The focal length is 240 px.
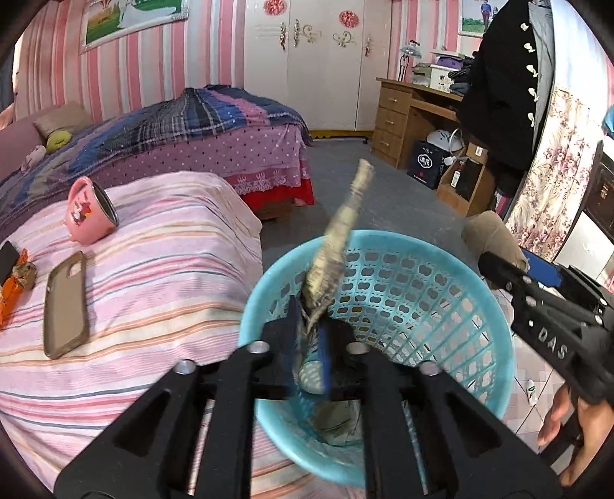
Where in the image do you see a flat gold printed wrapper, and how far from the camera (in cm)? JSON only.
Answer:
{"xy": [342, 230], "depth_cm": 10.4}

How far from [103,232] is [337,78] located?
2444 millimetres

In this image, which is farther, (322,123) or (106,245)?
(322,123)

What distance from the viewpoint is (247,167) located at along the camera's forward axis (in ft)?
2.705

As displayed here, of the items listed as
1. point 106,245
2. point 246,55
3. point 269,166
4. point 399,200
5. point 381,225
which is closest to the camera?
point 106,245

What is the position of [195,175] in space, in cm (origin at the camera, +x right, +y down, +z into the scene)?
(-19.5, -12.1, 37.3)

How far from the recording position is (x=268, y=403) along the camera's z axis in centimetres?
12.1

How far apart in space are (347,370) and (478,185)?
5.056ft

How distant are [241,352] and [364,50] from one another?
2.749 metres

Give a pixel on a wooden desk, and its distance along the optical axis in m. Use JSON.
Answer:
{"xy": [407, 111], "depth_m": 1.479}

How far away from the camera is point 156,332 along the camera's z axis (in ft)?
0.514

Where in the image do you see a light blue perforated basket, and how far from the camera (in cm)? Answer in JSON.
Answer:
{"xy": [462, 276], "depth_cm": 22.3}

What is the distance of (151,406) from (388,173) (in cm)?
188.2

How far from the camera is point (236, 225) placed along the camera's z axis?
424mm

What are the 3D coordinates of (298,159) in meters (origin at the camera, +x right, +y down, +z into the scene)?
(-0.032, -0.317, 0.853)

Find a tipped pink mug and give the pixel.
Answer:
(90, 211)

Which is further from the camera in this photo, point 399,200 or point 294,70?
point 294,70

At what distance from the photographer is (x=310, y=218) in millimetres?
1162

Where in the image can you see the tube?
(491,234)

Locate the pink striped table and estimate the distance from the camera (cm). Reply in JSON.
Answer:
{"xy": [154, 269], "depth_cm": 20.1}

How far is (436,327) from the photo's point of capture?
0.257 metres

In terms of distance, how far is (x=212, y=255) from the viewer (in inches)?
9.38

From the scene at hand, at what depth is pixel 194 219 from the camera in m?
0.277
